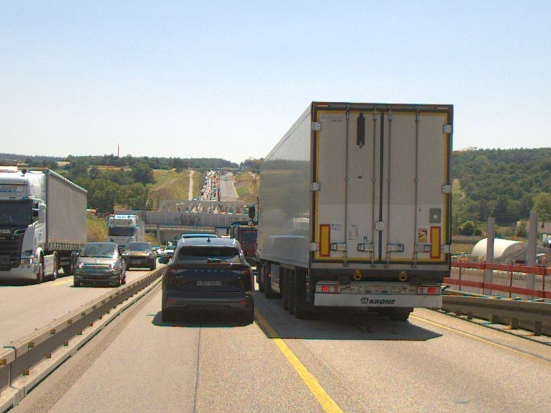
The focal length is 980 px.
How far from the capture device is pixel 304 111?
19.0 metres

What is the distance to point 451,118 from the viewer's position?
17.9m

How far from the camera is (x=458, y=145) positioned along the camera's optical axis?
17835mm

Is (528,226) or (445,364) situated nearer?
(445,364)

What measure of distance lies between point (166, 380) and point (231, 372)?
3.35 feet

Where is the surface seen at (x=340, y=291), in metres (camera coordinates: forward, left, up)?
(17.69, -1.16, -1.45)

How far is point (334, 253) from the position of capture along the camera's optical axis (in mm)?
17548

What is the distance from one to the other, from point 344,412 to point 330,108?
30.7 feet

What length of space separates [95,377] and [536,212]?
25651mm

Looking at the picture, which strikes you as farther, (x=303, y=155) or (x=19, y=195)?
(x=19, y=195)

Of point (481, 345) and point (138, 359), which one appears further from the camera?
point (481, 345)

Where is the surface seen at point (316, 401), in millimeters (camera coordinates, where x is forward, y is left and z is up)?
(9592, -393, -1813)

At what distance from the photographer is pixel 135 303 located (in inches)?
947

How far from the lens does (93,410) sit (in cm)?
881

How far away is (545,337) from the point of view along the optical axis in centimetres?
1729

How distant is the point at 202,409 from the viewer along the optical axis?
29.6ft

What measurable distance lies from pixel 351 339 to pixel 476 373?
417 centimetres

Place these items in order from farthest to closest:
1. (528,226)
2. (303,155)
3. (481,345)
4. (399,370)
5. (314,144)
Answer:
(528,226), (303,155), (314,144), (481,345), (399,370)

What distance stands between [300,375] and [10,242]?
24804 mm

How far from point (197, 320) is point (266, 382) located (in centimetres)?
831

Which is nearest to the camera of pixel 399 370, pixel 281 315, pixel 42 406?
pixel 42 406

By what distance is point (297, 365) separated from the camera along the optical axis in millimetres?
12275

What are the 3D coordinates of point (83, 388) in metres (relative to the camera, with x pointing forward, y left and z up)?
(10.04, 1.99, -1.80)
